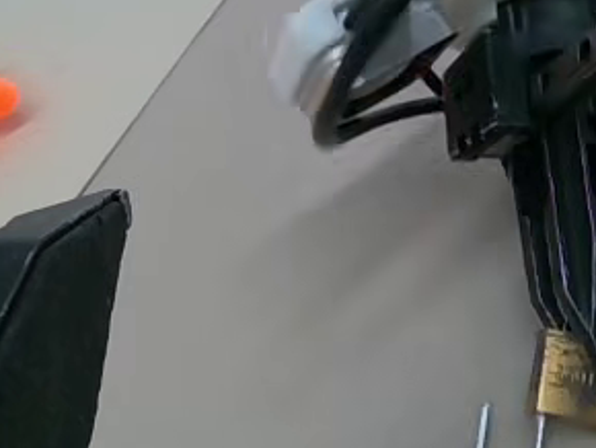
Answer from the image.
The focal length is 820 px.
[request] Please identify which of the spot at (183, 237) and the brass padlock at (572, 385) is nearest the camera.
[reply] The brass padlock at (572, 385), I think.
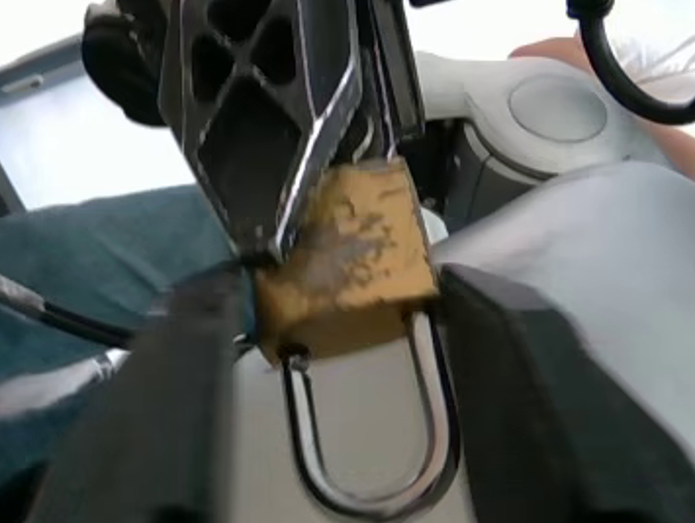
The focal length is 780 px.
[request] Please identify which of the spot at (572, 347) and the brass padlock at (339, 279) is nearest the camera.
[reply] The spot at (572, 347), I think.
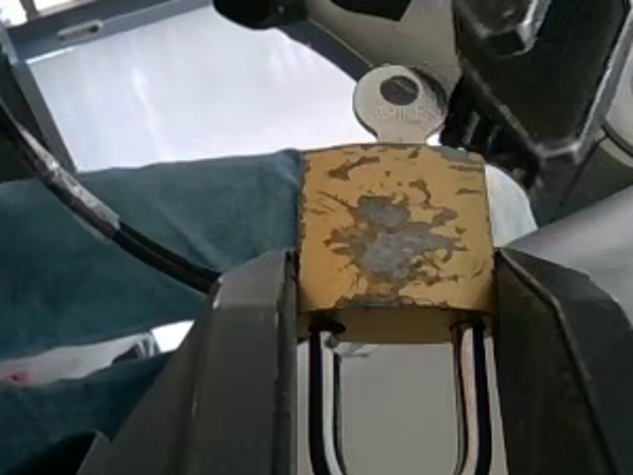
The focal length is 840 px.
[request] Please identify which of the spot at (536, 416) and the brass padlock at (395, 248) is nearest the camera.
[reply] The spot at (536, 416), I think.
